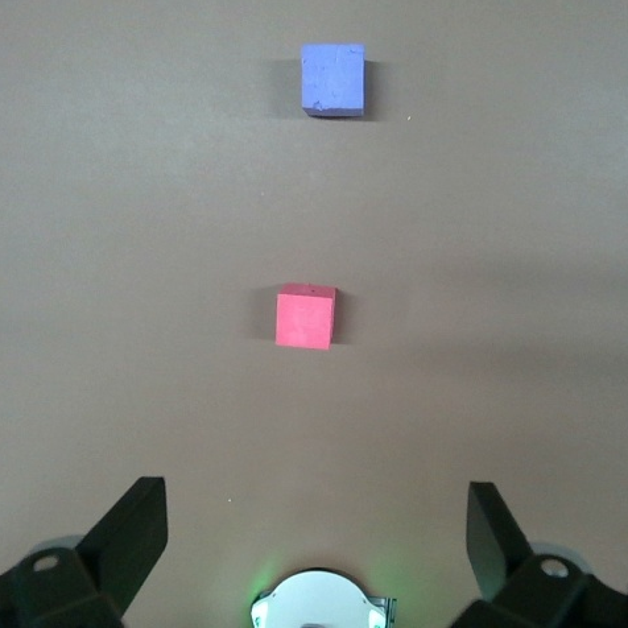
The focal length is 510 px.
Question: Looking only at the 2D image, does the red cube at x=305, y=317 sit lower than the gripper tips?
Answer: no

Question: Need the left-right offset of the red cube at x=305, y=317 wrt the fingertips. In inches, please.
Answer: 1.5 to the left

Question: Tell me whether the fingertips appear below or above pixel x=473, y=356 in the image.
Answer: below

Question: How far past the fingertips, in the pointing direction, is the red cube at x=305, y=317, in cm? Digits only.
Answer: 40.0

